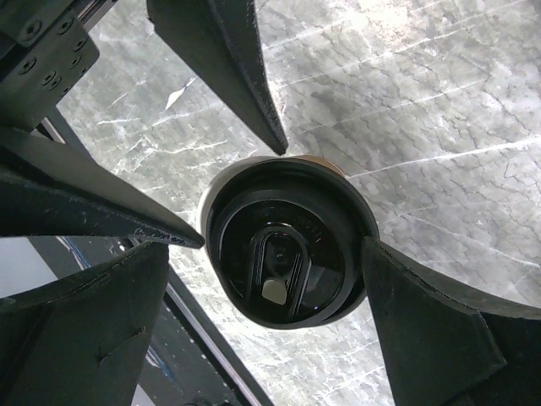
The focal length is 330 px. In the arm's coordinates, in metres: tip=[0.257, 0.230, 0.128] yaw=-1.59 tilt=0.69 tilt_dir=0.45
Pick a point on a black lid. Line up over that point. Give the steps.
Black lid: pixel (288, 224)
Going straight down, the gripper lands at: (268, 238)
Error right in the picture ≈ 0.009 m
Error up in the picture ≈ 0.007 m
Picture right, in the arm's axes = (cos(yaw), sin(yaw)) = (cos(-1.59), sin(-1.59)) = (-0.019, -1.000)
Picture up, in the arm's axes = (-sin(yaw), cos(yaw)) = (1.000, -0.019)
Move = error right · picture right + error up · picture up = 0.009 · (-0.019, -1.000) + 0.007 · (1.000, -0.019) = (0.007, -0.009) m
Target = tip + move = (0.257, 0.230) + (0.007, -0.009) = (0.264, 0.221) m
Distance to move = √(0.007² + (-0.009)²) = 0.011 m
Lined up before the move (within 0.02 m)? 0.011 < 0.02, so yes
